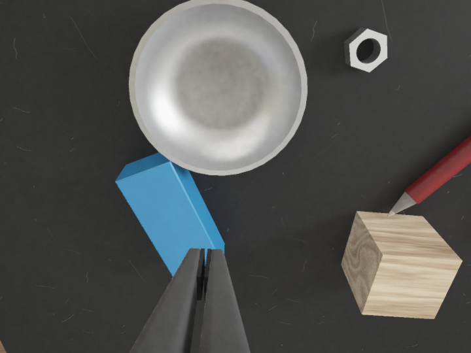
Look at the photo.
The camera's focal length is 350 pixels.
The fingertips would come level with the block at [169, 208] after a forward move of 7.1 cm.
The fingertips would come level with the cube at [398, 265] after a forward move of 5.2 cm.
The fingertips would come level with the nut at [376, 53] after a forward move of 9.6 cm.
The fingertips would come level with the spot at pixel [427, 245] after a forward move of 6.6 cm.
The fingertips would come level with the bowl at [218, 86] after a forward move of 9.5 cm.
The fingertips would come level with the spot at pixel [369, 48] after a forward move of 10.2 cm.
